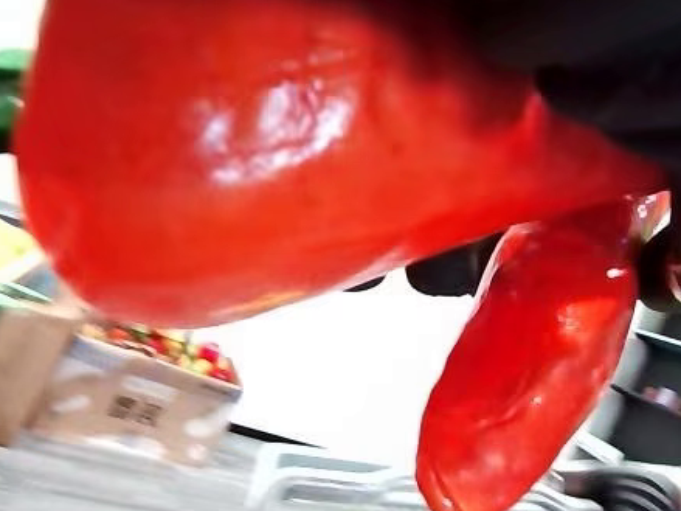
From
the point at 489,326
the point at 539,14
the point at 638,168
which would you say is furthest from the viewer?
the point at 489,326

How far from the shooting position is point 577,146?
0.210ft

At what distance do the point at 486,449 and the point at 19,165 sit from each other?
77mm

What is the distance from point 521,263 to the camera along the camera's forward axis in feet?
0.296

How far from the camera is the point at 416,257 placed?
72mm

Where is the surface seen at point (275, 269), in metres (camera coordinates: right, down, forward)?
(-0.008, 0.002, 0.061)

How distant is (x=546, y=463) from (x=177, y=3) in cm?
8.9

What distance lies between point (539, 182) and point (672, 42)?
2.4 cm

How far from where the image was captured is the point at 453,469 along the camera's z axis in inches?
3.04

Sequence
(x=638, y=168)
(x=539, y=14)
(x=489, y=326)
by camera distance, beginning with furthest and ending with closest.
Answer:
(x=489, y=326) > (x=638, y=168) > (x=539, y=14)

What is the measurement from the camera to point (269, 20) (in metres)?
0.052

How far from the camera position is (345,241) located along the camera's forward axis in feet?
0.201

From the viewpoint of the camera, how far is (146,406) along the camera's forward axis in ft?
4.408

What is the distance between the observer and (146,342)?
4.661ft

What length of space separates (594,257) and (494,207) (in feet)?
0.110

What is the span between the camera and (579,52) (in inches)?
1.89

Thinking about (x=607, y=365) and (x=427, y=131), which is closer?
(x=427, y=131)

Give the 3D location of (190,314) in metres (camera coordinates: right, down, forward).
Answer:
(-0.019, 0.008, 0.063)

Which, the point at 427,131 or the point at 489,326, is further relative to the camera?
the point at 489,326

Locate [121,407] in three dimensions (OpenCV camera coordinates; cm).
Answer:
(-57.4, 40.7, 132.0)

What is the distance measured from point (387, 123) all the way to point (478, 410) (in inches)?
2.10

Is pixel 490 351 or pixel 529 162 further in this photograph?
pixel 490 351

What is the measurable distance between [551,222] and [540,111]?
0.036 metres
